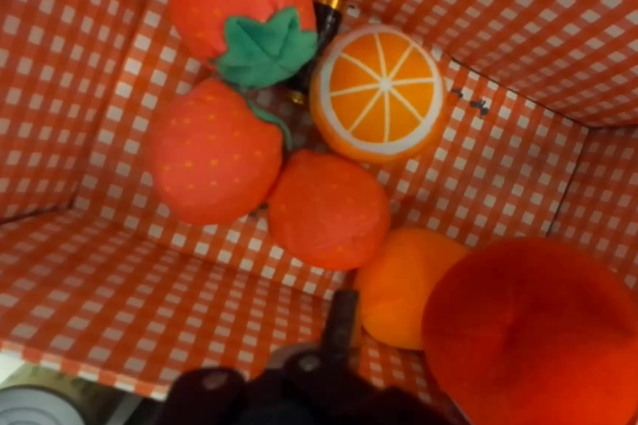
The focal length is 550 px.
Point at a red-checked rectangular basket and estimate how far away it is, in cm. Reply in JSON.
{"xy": [616, 158], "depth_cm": 25.2}
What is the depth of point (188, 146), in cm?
19.1
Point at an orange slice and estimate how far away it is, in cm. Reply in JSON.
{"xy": [378, 91], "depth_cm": 20.7}
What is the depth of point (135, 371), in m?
0.160
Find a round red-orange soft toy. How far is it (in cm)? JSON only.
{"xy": [213, 147], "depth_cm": 19.2}
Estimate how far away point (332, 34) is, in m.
0.232
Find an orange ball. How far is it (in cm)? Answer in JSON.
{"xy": [394, 283], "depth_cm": 22.8}
